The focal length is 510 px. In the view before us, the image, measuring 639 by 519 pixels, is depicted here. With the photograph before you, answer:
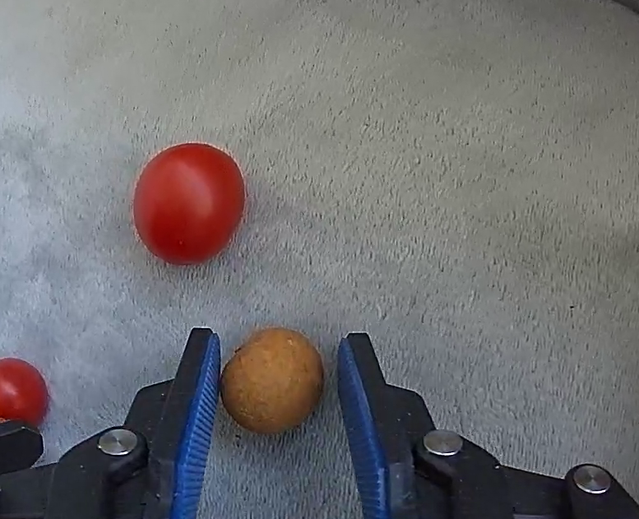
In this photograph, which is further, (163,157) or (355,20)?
(355,20)

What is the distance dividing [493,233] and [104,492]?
0.364 ft

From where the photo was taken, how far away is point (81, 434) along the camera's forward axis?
13.6cm

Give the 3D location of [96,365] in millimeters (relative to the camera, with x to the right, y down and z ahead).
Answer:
(-66, 33, 141)

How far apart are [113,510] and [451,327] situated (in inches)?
3.63

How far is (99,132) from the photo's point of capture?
16.1cm

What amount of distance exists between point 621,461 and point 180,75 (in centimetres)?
18.2

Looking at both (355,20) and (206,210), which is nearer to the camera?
(206,210)

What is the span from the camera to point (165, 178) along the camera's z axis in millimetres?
125

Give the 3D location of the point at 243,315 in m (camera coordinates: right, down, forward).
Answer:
(-0.021, 0.015, 0.138)

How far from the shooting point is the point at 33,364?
0.144m

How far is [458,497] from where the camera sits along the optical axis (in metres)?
0.070

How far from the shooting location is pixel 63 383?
0.461ft

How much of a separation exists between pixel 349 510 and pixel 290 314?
5.5 centimetres

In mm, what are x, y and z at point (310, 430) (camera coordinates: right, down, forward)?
(-2, 45, 128)

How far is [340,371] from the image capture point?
117 millimetres

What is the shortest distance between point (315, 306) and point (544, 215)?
6.8cm

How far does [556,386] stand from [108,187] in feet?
0.483

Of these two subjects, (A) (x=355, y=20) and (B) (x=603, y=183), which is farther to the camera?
(A) (x=355, y=20)

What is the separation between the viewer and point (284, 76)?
0.154 m

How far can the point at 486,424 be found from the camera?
121 mm
